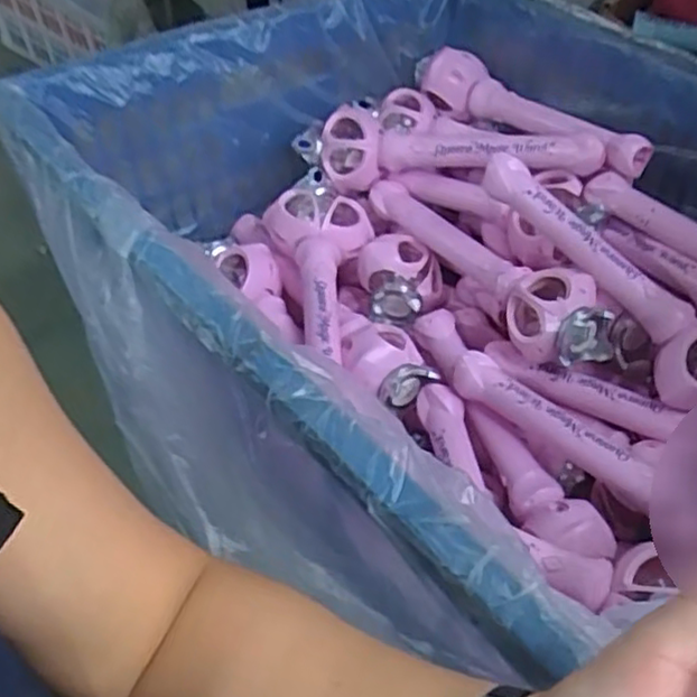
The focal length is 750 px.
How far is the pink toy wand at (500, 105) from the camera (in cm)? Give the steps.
Edge pixels: (419, 64), (643, 173)
Physical span ≈ 30.3 cm
Span in pixels = √((643 − 419)² + (173 − 64)²) = 249 px
Distance from the camera = focal length × physical span ÷ span in pixels = 750 × 30.3 ÷ 249 = 91.3 cm
